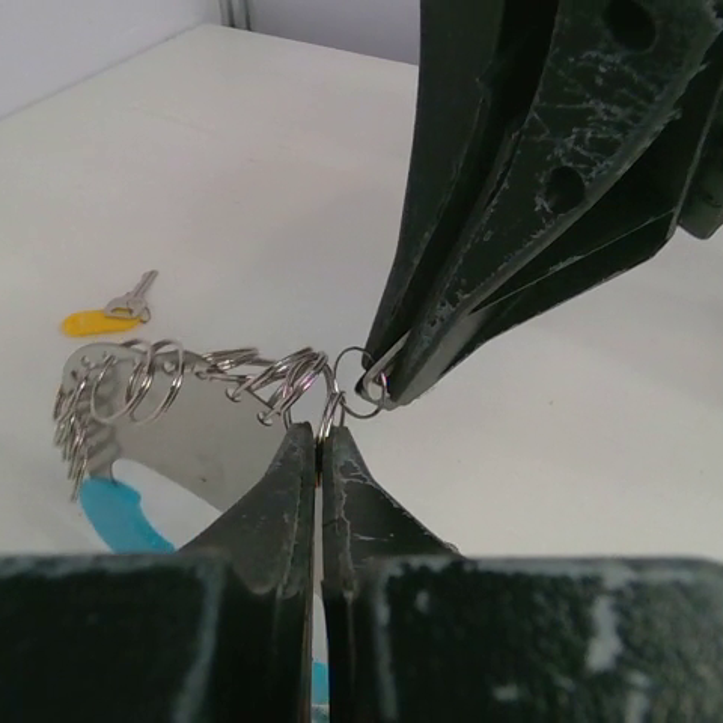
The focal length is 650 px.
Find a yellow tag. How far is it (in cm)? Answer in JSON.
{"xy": [86, 323], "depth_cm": 39.6}
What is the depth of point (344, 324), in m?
0.393
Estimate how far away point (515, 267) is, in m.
0.127
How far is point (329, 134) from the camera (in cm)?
56.5
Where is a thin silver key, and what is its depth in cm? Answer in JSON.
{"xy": [125, 308], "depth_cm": 40.3}
